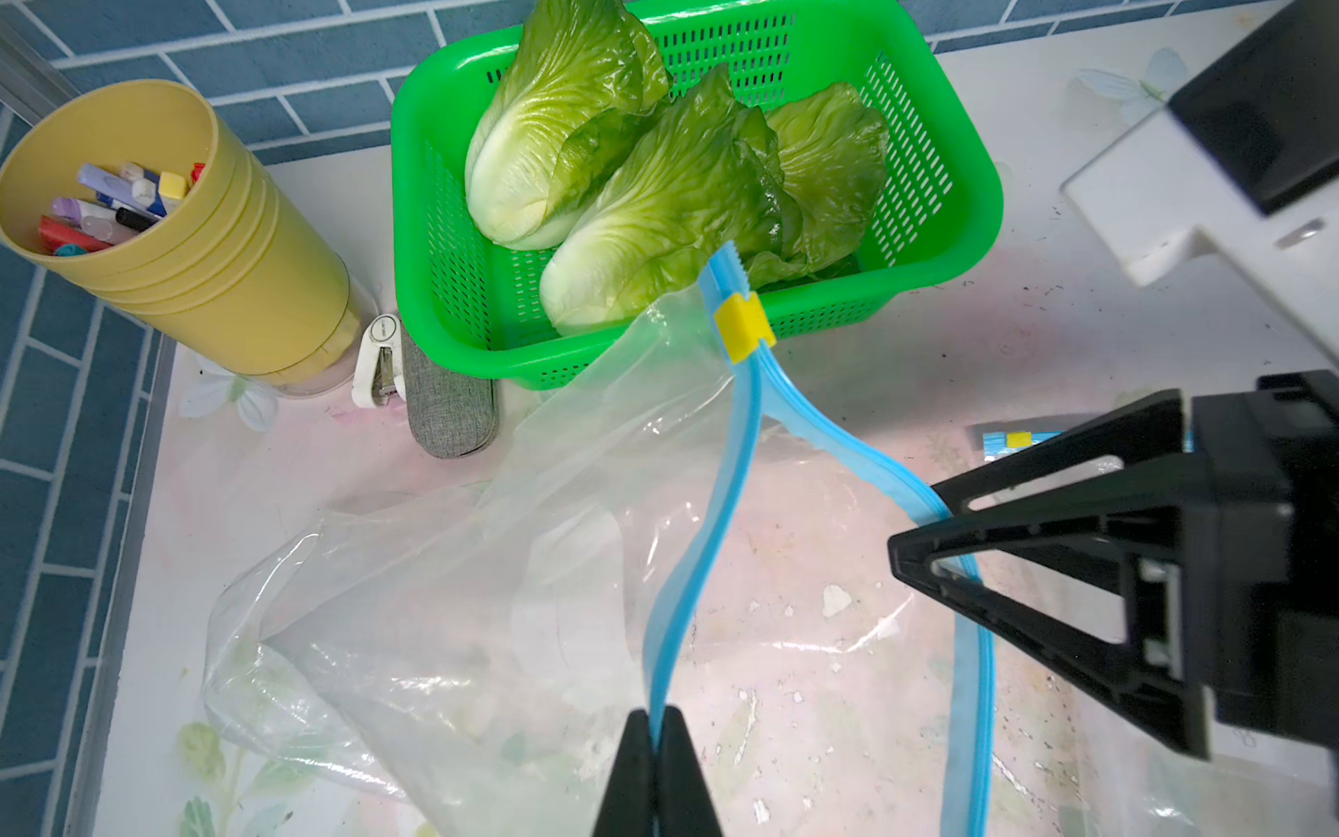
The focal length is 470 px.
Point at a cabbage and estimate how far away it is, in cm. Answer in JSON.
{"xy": [694, 193], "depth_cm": 24.4}
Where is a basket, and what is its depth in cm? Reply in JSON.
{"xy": [792, 44], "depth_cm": 37.4}
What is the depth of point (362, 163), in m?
0.443
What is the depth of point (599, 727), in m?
0.291
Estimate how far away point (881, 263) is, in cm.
36.7
